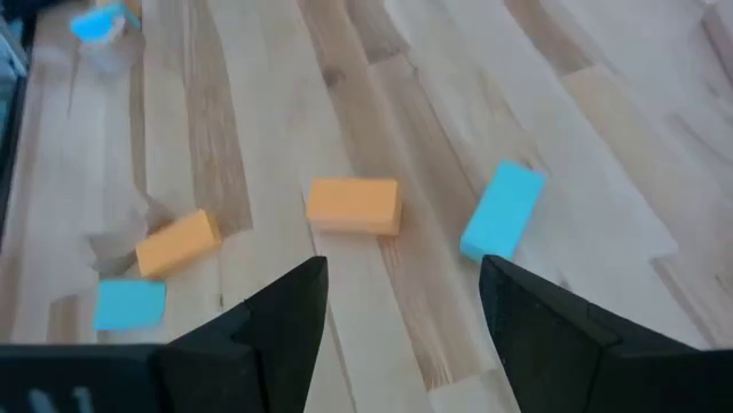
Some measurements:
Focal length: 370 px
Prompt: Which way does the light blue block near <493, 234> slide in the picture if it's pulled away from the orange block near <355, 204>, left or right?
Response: right

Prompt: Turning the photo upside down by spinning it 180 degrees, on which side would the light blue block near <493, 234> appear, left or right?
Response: left

